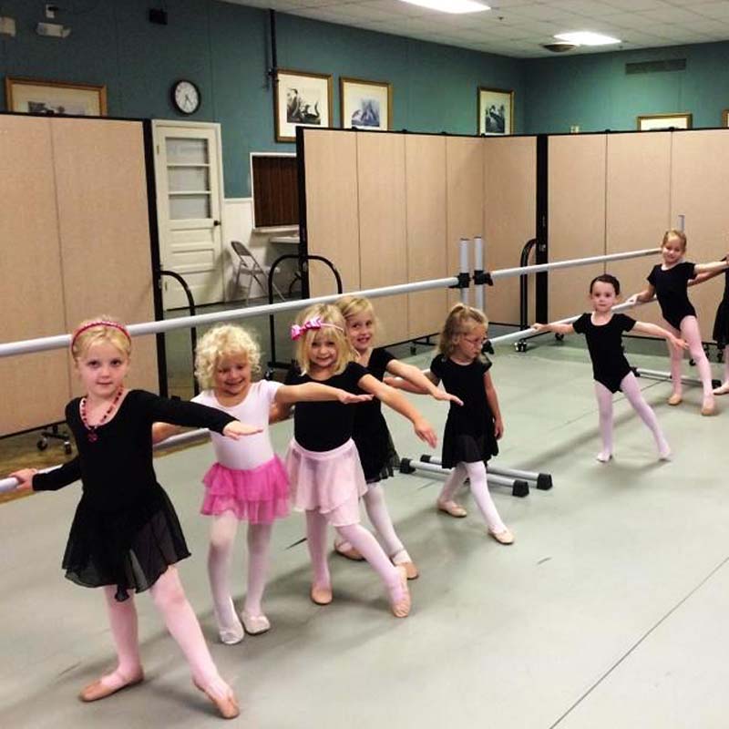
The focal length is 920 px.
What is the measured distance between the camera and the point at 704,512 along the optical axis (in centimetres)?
389

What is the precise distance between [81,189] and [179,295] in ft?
17.8

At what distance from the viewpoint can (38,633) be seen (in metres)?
2.96

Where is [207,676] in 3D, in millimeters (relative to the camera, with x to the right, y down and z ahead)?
(-416, 825, 2443)

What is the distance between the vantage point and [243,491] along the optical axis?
9.08ft

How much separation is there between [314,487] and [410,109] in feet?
35.9

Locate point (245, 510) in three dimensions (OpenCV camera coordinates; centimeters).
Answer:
(-36, 44, 277)

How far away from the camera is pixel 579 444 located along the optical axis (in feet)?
16.3

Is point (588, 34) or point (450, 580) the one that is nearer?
point (450, 580)

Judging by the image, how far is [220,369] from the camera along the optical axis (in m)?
2.65

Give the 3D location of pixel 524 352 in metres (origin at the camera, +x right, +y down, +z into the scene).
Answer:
(1.32, -0.10, 7.65)

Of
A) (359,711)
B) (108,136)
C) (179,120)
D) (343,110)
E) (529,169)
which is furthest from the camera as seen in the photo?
(343,110)

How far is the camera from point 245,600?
9.95 feet

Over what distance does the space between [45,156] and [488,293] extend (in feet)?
14.6

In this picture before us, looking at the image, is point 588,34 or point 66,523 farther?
point 588,34

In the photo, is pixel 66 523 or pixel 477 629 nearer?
pixel 477 629

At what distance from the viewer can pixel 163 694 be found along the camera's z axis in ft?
8.43

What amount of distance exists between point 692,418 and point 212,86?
276 inches

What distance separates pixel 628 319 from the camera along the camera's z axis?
450 cm

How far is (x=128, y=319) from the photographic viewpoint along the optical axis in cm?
549

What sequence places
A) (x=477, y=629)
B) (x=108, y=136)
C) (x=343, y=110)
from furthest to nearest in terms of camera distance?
(x=343, y=110) → (x=108, y=136) → (x=477, y=629)

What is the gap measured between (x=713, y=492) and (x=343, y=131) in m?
3.92

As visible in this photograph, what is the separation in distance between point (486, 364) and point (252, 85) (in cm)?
808
